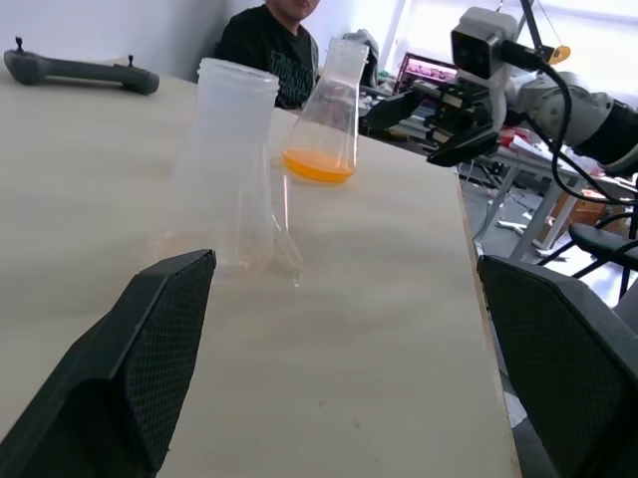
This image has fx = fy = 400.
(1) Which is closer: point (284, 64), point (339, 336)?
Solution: point (339, 336)
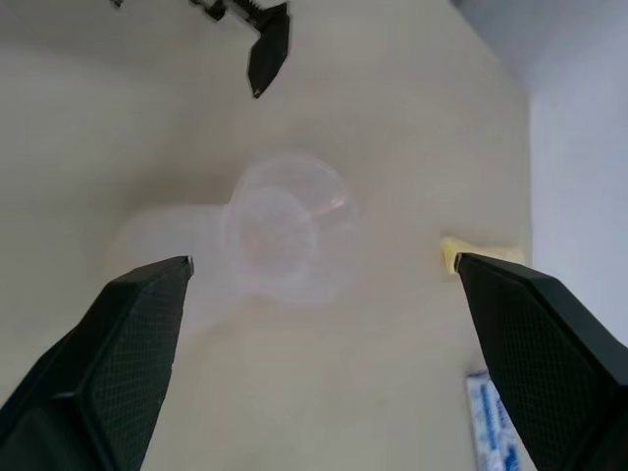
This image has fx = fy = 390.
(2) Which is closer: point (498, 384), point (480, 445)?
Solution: point (498, 384)
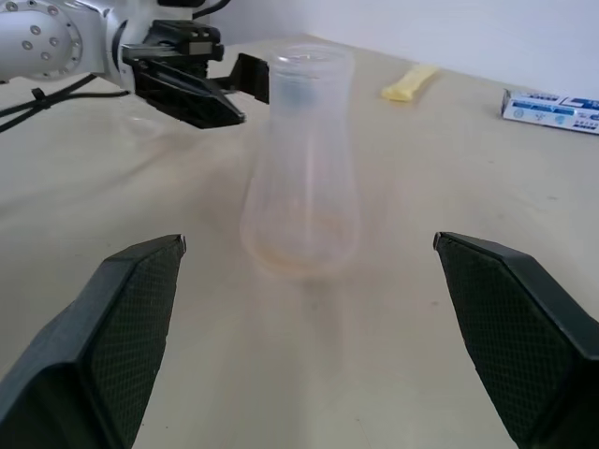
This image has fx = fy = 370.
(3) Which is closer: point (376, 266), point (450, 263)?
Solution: point (450, 263)
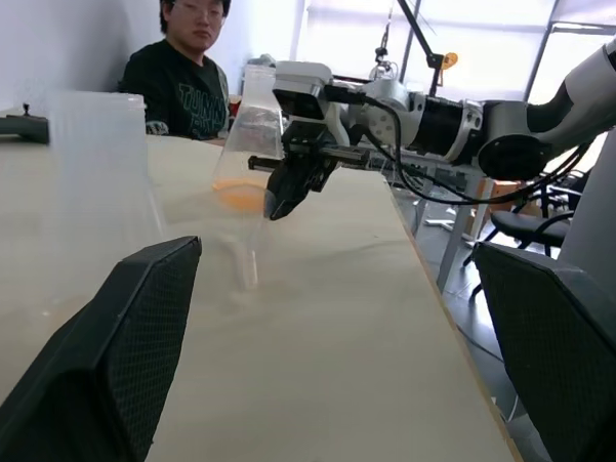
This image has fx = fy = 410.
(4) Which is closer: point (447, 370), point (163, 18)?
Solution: point (447, 370)
